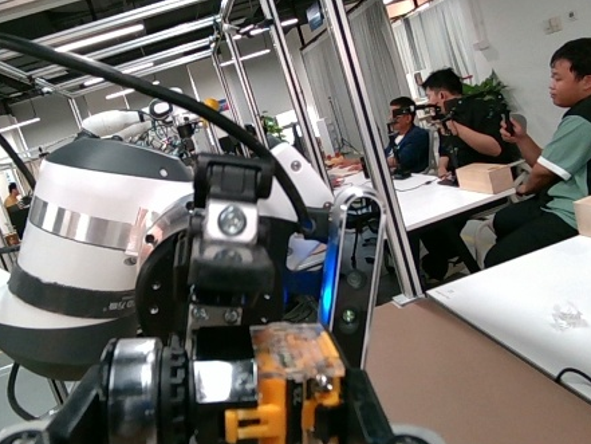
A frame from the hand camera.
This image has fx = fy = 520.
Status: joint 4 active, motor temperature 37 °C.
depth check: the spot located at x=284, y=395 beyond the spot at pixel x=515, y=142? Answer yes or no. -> No.
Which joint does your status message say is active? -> The status message says joint 4 is active.
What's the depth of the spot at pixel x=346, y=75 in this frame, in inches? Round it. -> 48 in.
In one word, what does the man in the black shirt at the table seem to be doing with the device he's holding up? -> Filming
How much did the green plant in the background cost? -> Can't tell from a photo.
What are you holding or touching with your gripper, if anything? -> Nothing that I can see.
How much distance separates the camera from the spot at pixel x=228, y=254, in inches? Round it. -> 6 in.
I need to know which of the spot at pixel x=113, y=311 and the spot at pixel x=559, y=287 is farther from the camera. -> The spot at pixel x=559, y=287.
